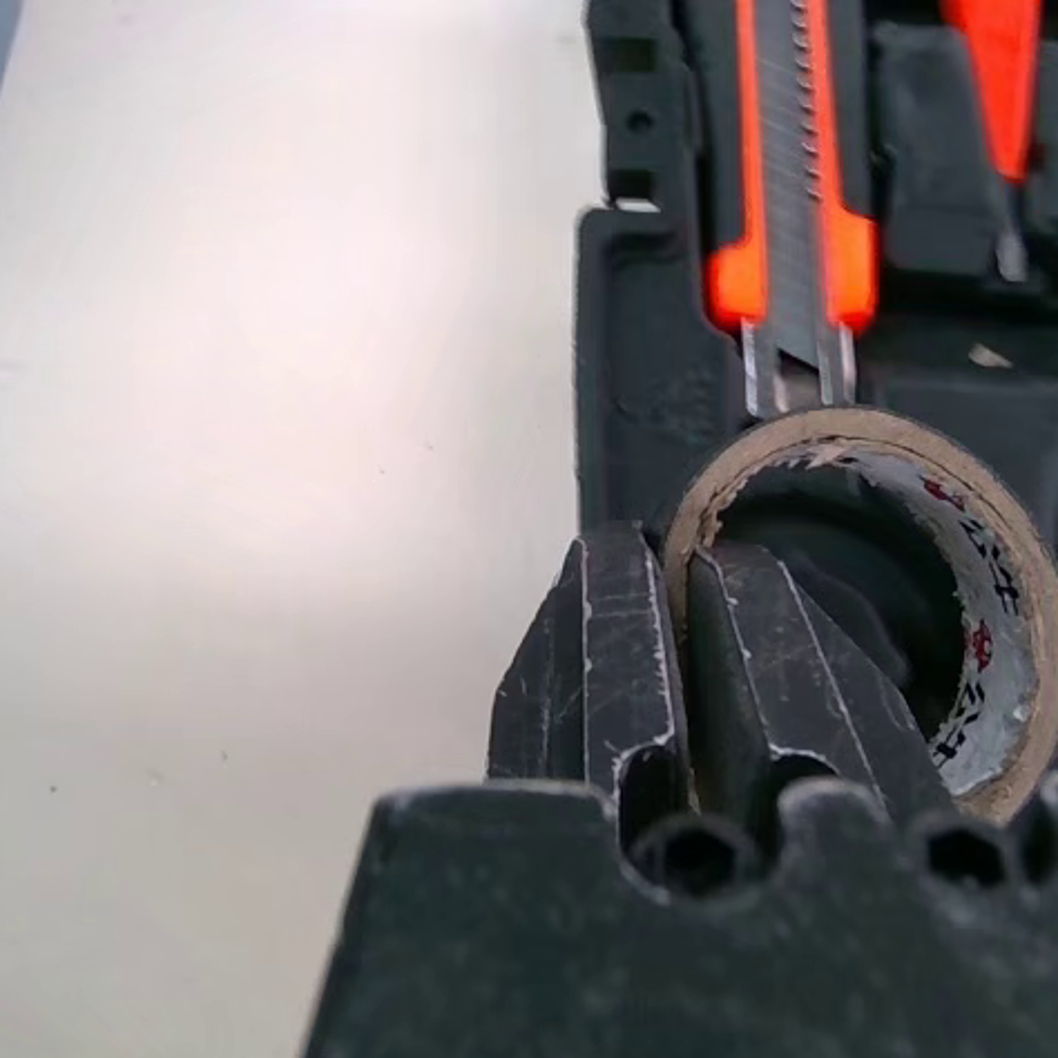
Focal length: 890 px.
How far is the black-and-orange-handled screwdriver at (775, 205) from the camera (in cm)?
15.1
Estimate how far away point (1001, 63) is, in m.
0.159
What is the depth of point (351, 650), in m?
0.149
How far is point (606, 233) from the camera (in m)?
0.142
